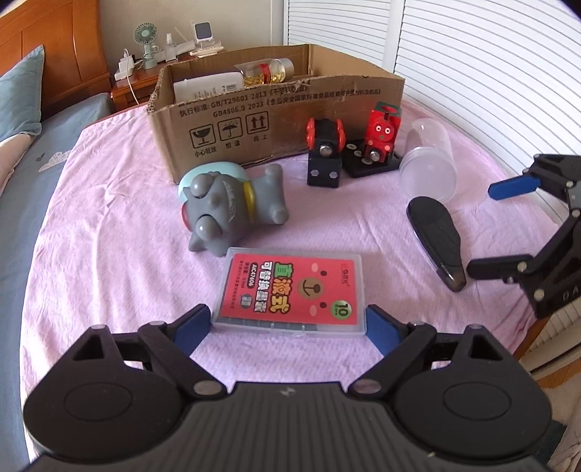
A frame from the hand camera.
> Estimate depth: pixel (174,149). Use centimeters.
20.3
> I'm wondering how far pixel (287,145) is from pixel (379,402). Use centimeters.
23.2
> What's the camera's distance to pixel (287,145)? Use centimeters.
24.4
